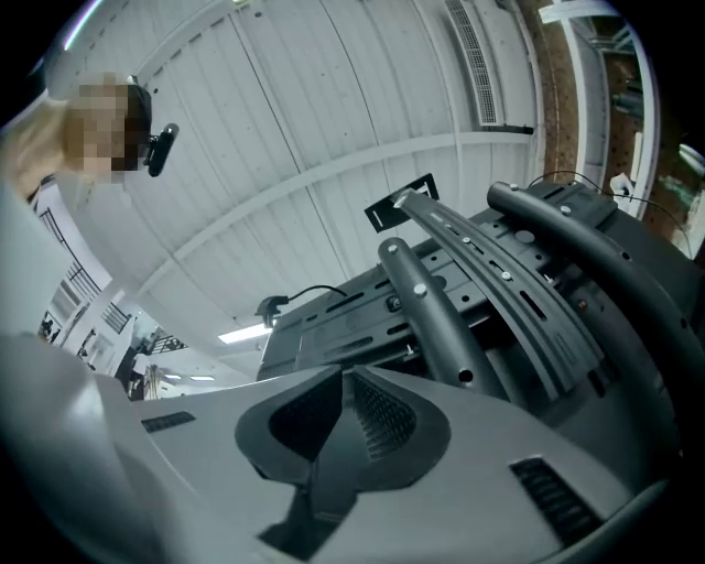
> the depth at pixel [457, 141]?
Approximately 41.7 inches.
> What distance is pixel [210, 258] from the camera at?
Around 64.2 inches.
> Which is further off, pixel [308, 308] or pixel [257, 264]?
Farther: pixel [257, 264]
> Answer this for the image: pixel [427, 188] closer to the camera than pixel [274, 280]? Answer yes or no.
yes
> What's the camera depth reading for pixel [223, 173]?
Somewhere near 44.4 inches.
